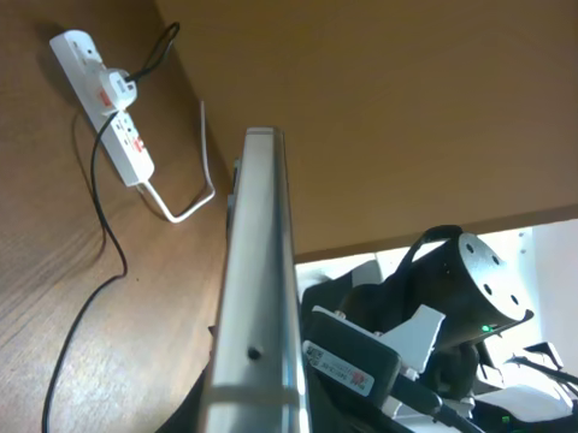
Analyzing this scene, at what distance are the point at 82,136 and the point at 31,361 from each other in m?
0.272

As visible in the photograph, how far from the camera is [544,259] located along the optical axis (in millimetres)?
2651

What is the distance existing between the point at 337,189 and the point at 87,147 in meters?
0.584

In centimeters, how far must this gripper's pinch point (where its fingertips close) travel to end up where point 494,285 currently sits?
17.9

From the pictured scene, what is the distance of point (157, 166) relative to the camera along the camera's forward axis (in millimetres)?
631

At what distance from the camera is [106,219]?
0.479 m

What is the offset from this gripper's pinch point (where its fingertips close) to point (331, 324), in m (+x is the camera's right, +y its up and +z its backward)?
(0.024, -0.011, -0.068)

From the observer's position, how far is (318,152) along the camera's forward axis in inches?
35.27

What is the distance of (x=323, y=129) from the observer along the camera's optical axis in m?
0.871

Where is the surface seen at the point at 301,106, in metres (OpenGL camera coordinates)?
(0.026, 0.240, -0.856)

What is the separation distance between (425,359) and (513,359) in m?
0.249

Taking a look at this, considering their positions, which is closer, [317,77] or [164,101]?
[164,101]

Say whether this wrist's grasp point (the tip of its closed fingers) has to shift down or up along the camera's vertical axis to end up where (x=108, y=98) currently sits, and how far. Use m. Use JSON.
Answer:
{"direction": "up", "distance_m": 0.180}

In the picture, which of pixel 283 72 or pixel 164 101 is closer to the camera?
pixel 164 101

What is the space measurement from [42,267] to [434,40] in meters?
0.765

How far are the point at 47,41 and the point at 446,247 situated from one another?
501 millimetres

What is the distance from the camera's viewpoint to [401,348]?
163 mm

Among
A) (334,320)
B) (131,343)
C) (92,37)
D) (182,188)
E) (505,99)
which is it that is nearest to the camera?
(334,320)

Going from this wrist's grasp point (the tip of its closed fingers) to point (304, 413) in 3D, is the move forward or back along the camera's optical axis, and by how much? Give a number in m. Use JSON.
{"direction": "back", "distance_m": 0.034}

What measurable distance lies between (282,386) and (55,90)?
0.502m

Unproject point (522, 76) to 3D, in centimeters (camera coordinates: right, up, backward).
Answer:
(44.8, 27.1, -77.5)

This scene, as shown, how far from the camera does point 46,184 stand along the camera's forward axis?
0.399 meters

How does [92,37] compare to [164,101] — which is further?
[164,101]

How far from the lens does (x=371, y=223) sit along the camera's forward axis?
95.8cm

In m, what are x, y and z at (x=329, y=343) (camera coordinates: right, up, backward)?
(0.016, -0.051, -0.159)

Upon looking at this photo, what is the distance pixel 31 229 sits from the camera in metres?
0.367

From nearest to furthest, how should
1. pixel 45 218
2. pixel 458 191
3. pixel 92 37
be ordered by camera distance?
pixel 45 218 < pixel 92 37 < pixel 458 191
